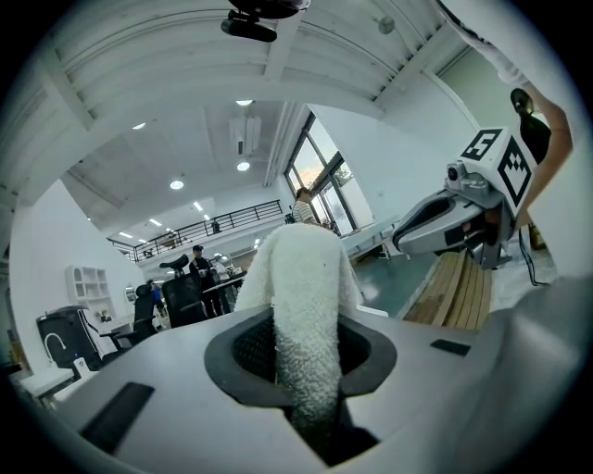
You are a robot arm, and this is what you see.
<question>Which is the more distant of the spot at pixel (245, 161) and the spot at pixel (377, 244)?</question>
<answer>The spot at pixel (245, 161)</answer>
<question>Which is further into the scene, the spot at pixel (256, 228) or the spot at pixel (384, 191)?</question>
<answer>The spot at pixel (256, 228)</answer>
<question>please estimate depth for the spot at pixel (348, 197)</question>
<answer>Approximately 4.16 m</answer>
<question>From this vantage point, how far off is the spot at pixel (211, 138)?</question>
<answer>Approximately 4.45 m</answer>
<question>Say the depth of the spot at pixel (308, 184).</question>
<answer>Approximately 5.96 m</answer>
